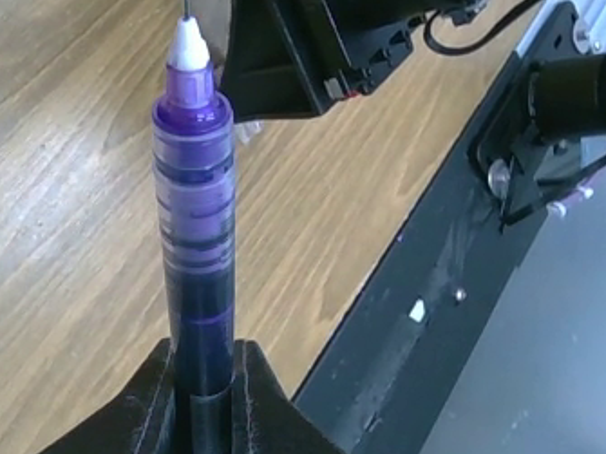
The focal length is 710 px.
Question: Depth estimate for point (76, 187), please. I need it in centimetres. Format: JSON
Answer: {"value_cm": 32.1}

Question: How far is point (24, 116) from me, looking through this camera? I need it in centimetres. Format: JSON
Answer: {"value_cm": 30.3}

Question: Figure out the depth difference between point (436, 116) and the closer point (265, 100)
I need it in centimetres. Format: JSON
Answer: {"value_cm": 17.2}

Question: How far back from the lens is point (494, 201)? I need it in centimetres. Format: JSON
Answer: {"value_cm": 56.5}

